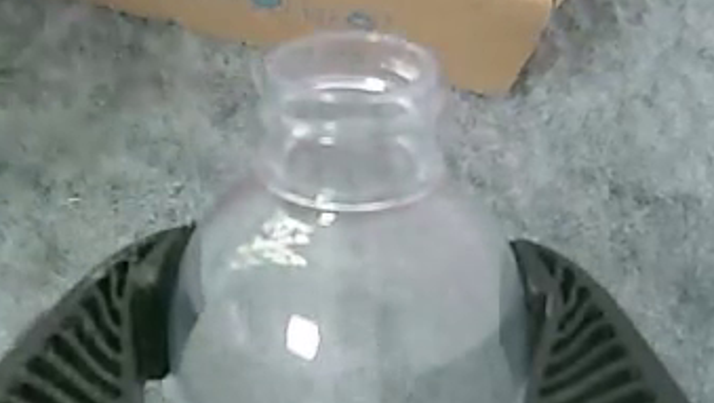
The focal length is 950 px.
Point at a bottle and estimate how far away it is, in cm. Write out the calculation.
Location: (350, 342)
Edges: (171, 323), (525, 323)
Span in the image = 525 - 171 = 354 px
True span ≈ 4.6 cm
Depth = focal length × true span / span in the image = 950 × 4.6 / 354 = 12.3 cm
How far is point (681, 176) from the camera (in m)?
0.23
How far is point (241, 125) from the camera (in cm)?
23.2
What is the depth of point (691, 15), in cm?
24.4
